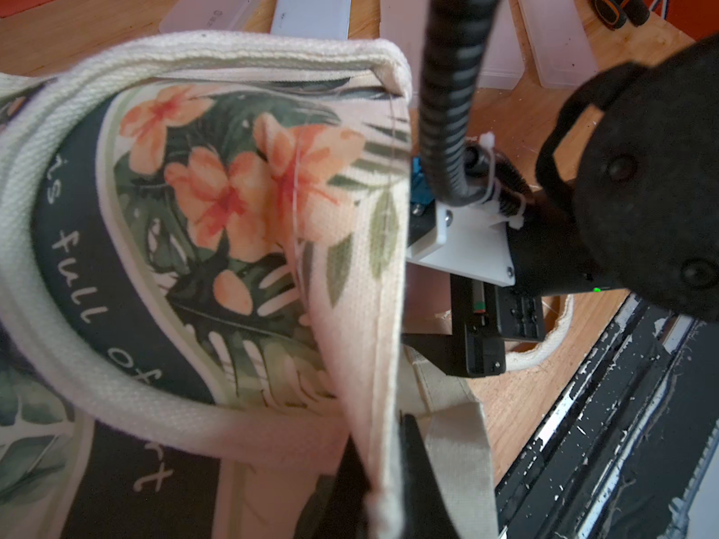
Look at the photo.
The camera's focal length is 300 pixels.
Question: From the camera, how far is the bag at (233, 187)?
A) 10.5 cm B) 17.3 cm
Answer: A

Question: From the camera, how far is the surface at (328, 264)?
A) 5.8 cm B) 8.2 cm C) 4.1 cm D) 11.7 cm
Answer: B

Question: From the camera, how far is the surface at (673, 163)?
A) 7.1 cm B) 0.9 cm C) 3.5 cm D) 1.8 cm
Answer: A

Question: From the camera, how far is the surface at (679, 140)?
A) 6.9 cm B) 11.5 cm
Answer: A

